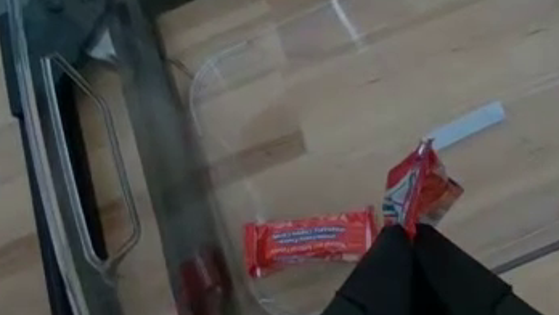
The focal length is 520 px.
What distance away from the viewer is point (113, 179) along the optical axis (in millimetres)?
275

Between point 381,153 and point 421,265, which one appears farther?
point 381,153

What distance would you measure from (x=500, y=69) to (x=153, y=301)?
0.638 feet

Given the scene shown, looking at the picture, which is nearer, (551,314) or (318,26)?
(551,314)

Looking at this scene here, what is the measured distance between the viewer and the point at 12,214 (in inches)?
11.31

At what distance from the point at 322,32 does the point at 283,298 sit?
131 millimetres

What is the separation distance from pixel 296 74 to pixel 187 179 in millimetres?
73

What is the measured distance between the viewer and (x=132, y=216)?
10.47 inches

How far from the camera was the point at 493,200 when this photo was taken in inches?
8.59

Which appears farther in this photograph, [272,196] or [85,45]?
[85,45]

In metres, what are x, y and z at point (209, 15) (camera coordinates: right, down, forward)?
(-0.036, -0.076, 0.286)

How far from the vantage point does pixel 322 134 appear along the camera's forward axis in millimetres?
250

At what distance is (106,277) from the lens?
0.820ft

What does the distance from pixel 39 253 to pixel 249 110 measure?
0.417 feet

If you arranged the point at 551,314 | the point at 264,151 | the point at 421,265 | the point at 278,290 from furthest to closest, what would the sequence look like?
the point at 264,151
the point at 278,290
the point at 551,314
the point at 421,265

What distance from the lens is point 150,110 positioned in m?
0.258

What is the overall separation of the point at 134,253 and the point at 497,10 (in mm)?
211

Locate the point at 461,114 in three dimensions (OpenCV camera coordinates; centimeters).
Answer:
(8.5, -2.0, 23.3)

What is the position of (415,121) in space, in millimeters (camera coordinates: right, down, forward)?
(64, -17, 238)

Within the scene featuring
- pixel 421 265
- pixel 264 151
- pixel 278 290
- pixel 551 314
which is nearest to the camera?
pixel 421 265

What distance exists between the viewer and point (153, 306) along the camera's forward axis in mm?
249

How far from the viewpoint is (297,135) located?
9.96 inches

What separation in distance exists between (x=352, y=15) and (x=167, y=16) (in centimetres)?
10.2
